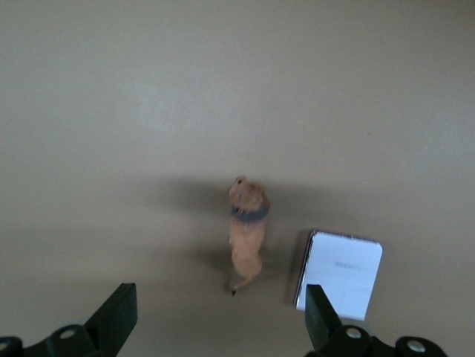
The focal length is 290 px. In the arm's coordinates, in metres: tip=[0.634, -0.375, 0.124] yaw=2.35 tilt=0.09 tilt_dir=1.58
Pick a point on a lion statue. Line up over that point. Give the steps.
Lion statue: pixel (246, 233)
Going straight down, the gripper lands at: (221, 223)
Error right in the image: about 0.020 m
Error up in the image: about 0.009 m (measured parallel to the ground, though from here the point appears below the landing spot)
Image right, in the arm's axes = (cos(yaw), sin(yaw)) = (cos(2.35), sin(2.35)) = (-0.703, 0.711)
Image up, in the arm's axes = (-sin(yaw), cos(yaw)) = (-0.711, -0.703)
Move = error right * image right + error up * image up = 0.020 * (-0.703, 0.711) + 0.009 * (-0.711, -0.703) = (-0.020, 0.008) m
Target = tip + move = (0.634, -0.375) + (-0.020, 0.008) = (0.614, -0.367) m
Length of the move = sqrt((-0.020)^2 + 0.008^2) = 0.022 m
Lined up to begin with (within 0.02 m)? 0.022 >= 0.02, so no
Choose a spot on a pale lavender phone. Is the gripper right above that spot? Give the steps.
Pale lavender phone: pixel (341, 276)
Going straight down, the gripper lands at: (221, 223)
Error right in the image: about 0.123 m
Error up in the image: about -0.058 m
Image right, in the arm's axes = (cos(yaw), sin(yaw)) = (cos(2.35), sin(2.35)) = (-0.703, 0.711)
Image up, in the arm's axes = (-sin(yaw), cos(yaw)) = (-0.711, -0.703)
Move = error right * image right + error up * image up = 0.123 * (-0.703, 0.711) + (-0.058) * (-0.711, -0.703) = (-0.045, 0.128) m
Target = tip + move = (0.634, -0.375) + (-0.045, 0.128) = (0.589, -0.247) m
Length of the move = sqrt((-0.045)^2 + 0.128^2) = 0.136 m
Lined up (within 0.02 m)? 0.136 >= 0.02, so no
